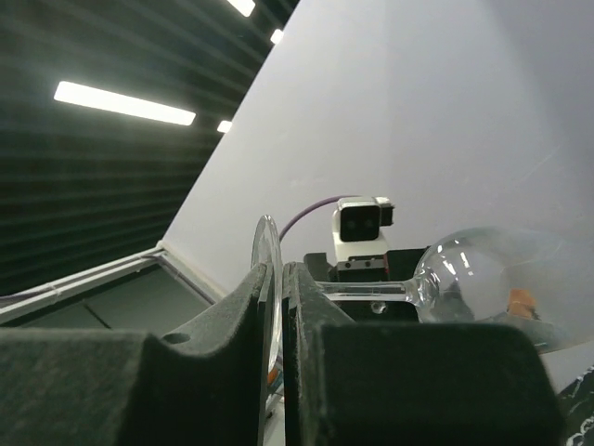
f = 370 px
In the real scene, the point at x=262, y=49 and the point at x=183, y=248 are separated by 99.2 in, point to point.
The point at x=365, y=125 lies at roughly 31.9 in from the camera.
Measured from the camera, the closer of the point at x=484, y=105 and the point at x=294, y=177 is the point at x=484, y=105.
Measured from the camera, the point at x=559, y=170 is 27.9 in away.
